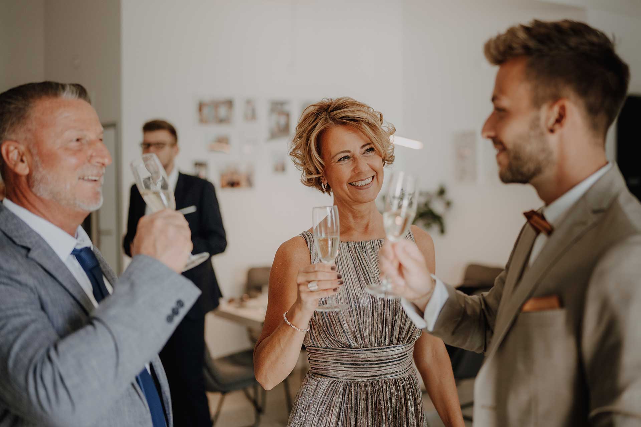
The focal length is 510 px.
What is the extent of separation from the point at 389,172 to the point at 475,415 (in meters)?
5.19

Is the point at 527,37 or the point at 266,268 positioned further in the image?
the point at 266,268

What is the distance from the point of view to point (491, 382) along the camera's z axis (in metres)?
1.09

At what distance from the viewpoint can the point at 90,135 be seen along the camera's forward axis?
1.34 meters

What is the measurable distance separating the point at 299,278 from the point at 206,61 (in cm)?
490

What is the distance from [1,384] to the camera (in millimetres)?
1041

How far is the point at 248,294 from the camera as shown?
529 centimetres

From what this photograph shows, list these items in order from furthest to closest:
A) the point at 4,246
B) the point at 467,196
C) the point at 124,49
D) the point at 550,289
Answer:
the point at 467,196
the point at 124,49
the point at 4,246
the point at 550,289

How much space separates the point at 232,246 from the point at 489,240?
312cm

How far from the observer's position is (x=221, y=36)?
5812 millimetres

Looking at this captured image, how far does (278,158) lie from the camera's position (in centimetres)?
612

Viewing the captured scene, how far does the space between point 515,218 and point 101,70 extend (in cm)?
508

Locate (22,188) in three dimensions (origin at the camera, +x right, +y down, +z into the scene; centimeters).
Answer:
(-75, -6, 130)

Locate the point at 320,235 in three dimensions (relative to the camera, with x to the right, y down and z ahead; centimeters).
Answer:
(0, 6, 148)

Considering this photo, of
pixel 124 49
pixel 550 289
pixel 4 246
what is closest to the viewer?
pixel 550 289

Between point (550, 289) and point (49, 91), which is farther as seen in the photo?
point (49, 91)

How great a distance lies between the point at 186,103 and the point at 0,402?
16.3 feet

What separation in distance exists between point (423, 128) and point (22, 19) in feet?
20.0

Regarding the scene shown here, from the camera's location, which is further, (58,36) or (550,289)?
(58,36)

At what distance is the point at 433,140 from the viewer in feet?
22.7

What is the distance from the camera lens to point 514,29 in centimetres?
110

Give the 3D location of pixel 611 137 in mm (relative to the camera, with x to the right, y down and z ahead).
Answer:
(2994, -781, 5285)

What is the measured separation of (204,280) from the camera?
357cm
